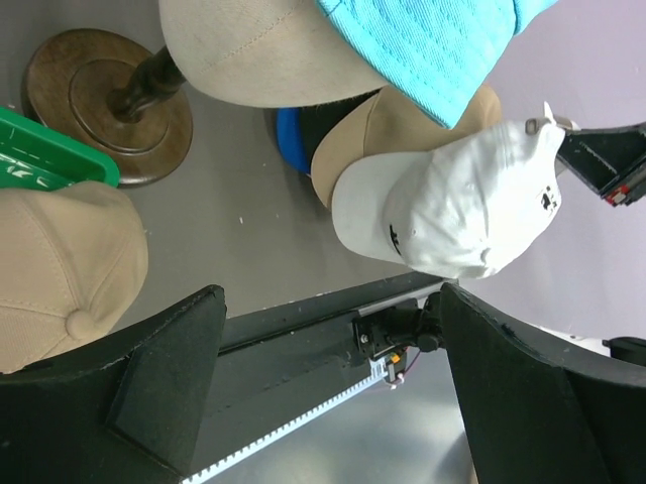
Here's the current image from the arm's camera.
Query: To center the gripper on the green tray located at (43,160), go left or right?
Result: Left.
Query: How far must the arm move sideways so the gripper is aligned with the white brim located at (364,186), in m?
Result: Right: 0.040 meters.
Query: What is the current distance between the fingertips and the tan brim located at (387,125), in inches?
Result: About 14.1 inches.
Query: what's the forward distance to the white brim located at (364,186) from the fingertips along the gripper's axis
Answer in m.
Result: About 0.276 meters.
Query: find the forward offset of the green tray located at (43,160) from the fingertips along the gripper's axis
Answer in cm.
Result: About 18.6 centimeters.
